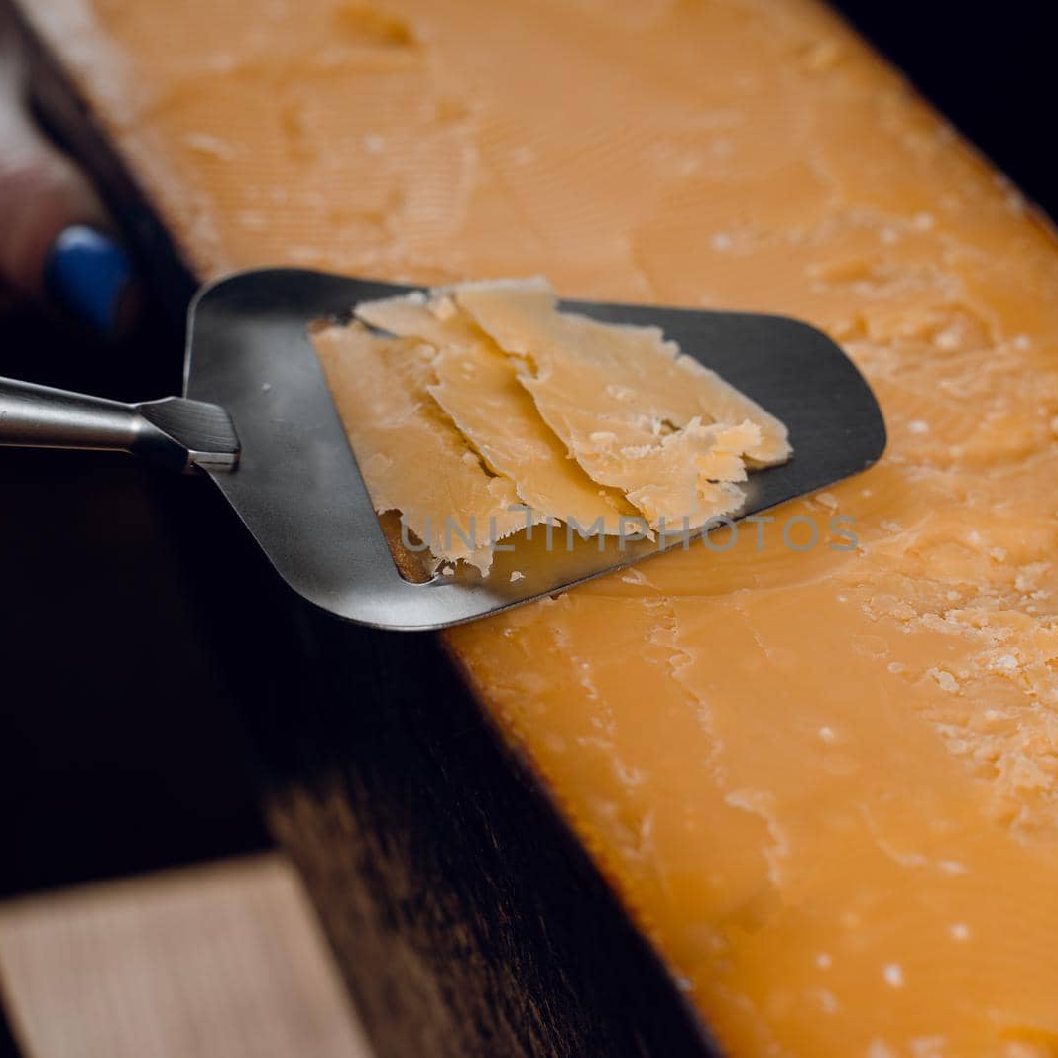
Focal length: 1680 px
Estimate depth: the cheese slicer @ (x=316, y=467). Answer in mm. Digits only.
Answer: 229
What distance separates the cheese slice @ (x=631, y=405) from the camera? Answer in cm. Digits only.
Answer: 23.8
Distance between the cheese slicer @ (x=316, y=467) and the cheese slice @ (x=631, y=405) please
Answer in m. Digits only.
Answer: 0.045
